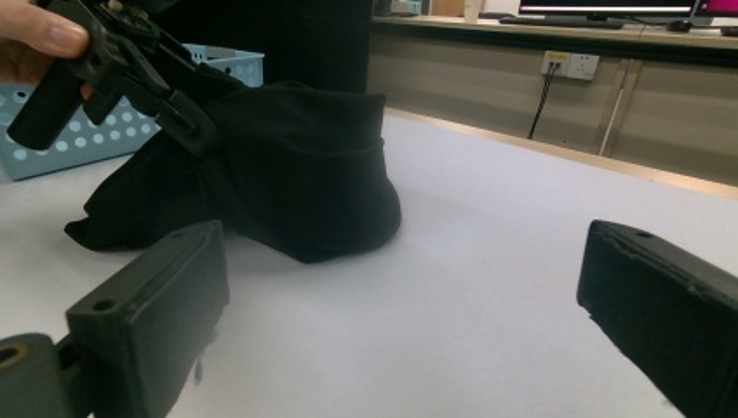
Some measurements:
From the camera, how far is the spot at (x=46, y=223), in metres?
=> Approx. 0.277 m.
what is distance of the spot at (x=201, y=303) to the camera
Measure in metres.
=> Approx. 0.079 m.
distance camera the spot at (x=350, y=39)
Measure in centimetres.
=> Approx. 116.9 cm.
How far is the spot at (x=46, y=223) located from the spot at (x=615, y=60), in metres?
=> Approx. 1.501 m.
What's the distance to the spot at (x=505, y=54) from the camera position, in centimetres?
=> Approx. 141.6 cm.
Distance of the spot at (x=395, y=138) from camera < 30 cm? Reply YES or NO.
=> NO.
